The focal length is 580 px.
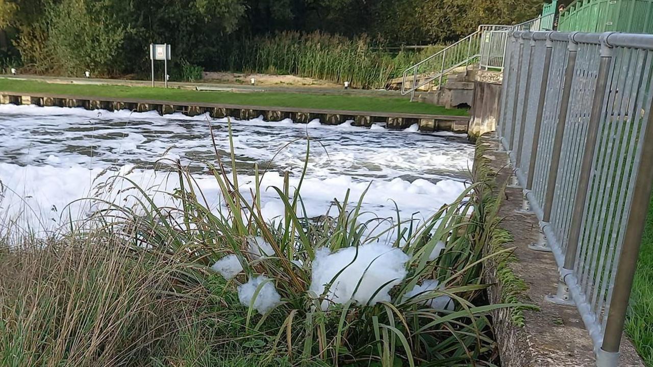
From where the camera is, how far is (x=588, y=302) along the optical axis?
1586 mm

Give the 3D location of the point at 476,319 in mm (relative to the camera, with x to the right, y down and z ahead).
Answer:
(614, 558, 2385)

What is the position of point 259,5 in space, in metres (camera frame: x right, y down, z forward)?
(-2.74, -7.25, 23.80)

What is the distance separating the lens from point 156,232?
2826 mm

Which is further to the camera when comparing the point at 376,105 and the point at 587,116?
the point at 376,105

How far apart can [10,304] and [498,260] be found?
1.81 m

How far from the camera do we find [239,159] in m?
9.59

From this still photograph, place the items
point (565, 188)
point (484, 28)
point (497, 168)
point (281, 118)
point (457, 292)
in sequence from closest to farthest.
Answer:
point (565, 188) → point (457, 292) → point (497, 168) → point (281, 118) → point (484, 28)

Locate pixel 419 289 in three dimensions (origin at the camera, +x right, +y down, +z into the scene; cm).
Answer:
(41, 47, 258)

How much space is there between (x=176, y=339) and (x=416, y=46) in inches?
837

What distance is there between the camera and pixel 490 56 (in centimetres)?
1257

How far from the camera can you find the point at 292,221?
252 centimetres

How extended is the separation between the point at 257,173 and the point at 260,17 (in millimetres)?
22873

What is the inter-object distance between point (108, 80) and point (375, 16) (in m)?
12.5

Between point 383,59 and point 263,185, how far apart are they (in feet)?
41.4

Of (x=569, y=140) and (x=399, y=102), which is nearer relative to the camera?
(x=569, y=140)

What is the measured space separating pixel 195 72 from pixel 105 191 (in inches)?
696

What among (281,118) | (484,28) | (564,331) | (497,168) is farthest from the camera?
(484,28)

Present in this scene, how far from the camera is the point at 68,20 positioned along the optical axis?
19.6 m

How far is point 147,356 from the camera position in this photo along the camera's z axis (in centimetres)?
232

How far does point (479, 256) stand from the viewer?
2744mm

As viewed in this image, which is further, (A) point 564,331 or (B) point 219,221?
(B) point 219,221

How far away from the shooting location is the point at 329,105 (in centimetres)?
1348
